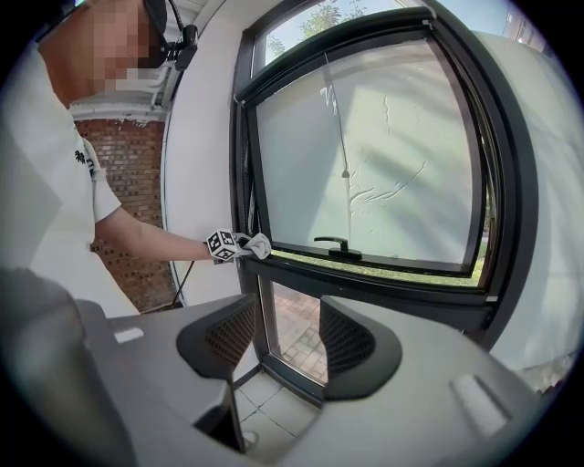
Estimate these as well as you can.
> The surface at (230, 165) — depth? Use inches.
21.5
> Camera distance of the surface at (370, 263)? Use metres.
0.371
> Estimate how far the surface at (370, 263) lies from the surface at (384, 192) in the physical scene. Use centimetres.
20.8
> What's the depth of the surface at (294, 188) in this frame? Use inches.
20.8
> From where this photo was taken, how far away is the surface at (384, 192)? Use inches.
13.4
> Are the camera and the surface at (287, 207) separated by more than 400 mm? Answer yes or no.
Yes.
